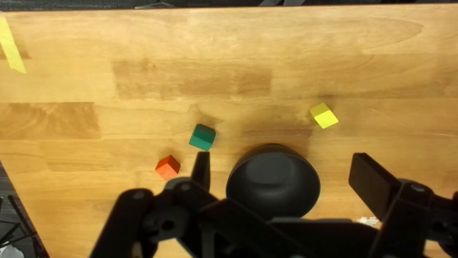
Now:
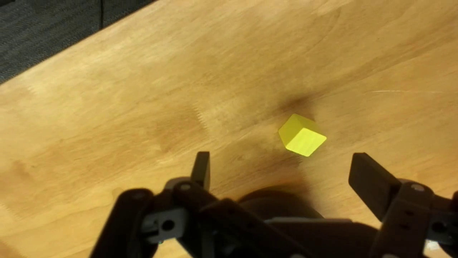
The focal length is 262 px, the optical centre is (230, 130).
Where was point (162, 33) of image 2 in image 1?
[280, 24]
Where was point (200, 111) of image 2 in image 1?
[274, 77]
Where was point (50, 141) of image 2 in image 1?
[177, 55]
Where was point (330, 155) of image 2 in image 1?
[329, 138]
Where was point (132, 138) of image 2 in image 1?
[226, 75]
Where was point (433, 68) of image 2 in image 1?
[405, 109]
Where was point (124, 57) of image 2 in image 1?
[252, 27]
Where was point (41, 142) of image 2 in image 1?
[171, 53]
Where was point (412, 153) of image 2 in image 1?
[374, 157]
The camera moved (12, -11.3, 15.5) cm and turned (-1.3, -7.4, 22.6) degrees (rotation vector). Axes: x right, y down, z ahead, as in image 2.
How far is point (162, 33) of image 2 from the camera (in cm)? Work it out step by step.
In image 1: (280, 24)
Lens distortion: small
With the camera's turn undone = (280, 24) rotated by (1.3, 7.4, -22.6) degrees = (268, -4)
Disparity in x = 268 - 162 = 106 px
Pixels from centre = 268 - 230 = 38 px
Depth = (focal length * move right - pixels from centre * move ahead) / disparity = (262 * 12 - 38 * 15.5) / 106 = (3144 - 589) / 106 = 2555 / 106 = 24.1 cm
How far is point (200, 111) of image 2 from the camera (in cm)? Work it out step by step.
In image 1: (274, 77)
Lens distortion: small
With the camera's turn undone = (274, 77) rotated by (1.3, 7.4, -22.6) degrees = (283, 50)
Disparity in x = 283 - 200 = 83 px
Pixels from centre = 283 - 230 = 53 px
Depth = (focal length * move right - pixels from centre * move ahead) / disparity = (262 * 12 - 53 * 15.5) / 83 = (3144 - 821.5) / 83 = 2322.5 / 83 = 28.0 cm
